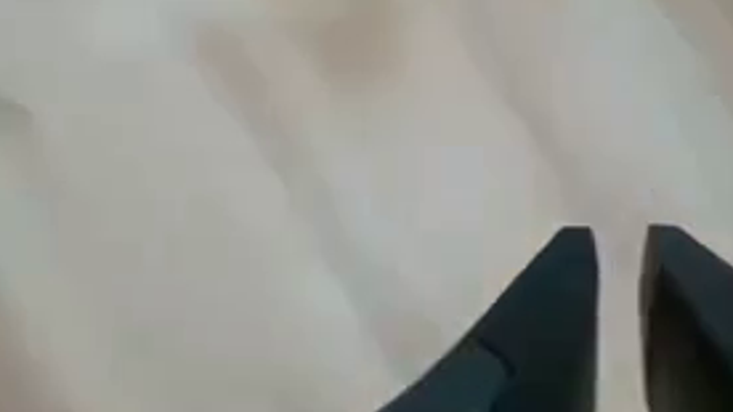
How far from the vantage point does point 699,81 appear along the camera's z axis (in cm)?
26.8

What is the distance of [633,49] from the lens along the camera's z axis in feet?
0.89

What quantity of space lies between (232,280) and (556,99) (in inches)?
4.30

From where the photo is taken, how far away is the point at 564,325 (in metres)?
0.07

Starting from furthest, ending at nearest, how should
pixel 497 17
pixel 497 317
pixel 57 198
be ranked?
pixel 497 17 → pixel 57 198 → pixel 497 317

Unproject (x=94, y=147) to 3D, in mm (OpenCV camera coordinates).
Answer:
(-73, -17, 254)

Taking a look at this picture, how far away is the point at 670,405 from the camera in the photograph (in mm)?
92

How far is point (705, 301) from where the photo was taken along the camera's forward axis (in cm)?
8.0

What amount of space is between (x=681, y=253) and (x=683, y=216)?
0.568 ft

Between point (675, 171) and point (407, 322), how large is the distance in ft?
0.31

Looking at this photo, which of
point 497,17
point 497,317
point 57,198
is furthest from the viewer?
point 497,17

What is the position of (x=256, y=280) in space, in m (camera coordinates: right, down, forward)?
(-0.028, 0.019, 0.245)

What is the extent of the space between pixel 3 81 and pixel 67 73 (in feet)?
0.05

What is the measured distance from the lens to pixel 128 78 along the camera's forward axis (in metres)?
0.26

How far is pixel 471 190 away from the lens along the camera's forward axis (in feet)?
0.83

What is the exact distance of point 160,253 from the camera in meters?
0.25

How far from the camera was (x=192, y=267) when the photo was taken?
24.5 centimetres

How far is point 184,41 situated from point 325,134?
0.05 metres

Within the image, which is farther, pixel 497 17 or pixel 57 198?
pixel 497 17

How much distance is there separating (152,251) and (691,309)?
0.19 metres

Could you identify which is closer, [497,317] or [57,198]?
[497,317]

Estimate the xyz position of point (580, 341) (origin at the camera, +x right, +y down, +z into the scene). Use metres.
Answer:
(0.018, 0.012, 0.073)
